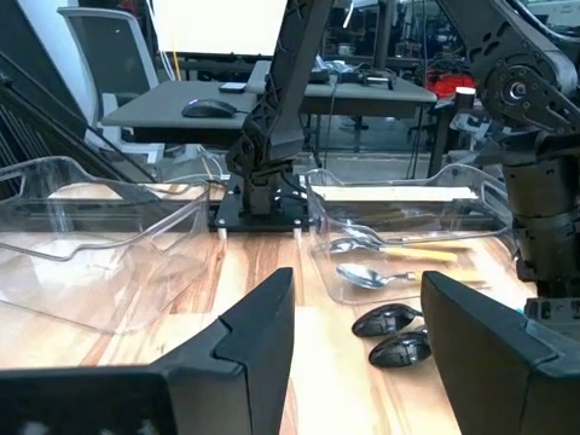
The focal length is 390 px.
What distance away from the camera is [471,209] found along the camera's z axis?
609mm

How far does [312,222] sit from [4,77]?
412 mm

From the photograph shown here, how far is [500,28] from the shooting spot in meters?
0.280

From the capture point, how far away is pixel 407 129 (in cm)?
337.7

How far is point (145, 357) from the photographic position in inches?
14.52

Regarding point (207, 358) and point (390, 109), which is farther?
point (390, 109)

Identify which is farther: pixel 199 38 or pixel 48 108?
pixel 199 38

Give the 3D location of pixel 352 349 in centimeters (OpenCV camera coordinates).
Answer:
(6.1, 12.8, 37.3)

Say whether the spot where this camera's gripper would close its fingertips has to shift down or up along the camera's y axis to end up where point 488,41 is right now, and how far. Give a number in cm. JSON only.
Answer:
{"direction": "up", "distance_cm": 15.5}

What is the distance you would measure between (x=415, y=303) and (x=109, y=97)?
6.728ft

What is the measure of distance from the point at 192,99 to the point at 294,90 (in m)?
0.732

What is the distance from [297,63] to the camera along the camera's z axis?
45.1 centimetres

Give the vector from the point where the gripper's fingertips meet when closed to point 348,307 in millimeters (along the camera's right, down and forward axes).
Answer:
(43, 81, 321)

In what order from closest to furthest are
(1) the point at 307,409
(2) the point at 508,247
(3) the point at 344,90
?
1. (1) the point at 307,409
2. (2) the point at 508,247
3. (3) the point at 344,90

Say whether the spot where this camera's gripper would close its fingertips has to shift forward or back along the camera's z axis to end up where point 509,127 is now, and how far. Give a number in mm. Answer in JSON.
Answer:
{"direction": "forward", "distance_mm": 183}

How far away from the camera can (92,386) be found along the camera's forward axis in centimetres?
3.6

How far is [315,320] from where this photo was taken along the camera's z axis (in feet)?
1.343

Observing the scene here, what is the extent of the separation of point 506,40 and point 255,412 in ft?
1.033

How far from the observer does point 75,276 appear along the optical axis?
1.540 ft

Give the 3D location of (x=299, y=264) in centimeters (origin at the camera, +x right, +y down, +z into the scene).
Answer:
(1.3, 6.0, 50.6)

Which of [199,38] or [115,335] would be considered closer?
[115,335]

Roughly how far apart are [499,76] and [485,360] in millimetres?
278

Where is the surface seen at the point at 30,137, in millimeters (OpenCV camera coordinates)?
(-331, -103, 536)

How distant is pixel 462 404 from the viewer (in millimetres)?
79

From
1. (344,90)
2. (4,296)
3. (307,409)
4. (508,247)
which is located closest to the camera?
(307,409)

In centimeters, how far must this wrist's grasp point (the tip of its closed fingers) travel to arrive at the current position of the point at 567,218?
26.5

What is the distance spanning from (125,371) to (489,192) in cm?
66.0
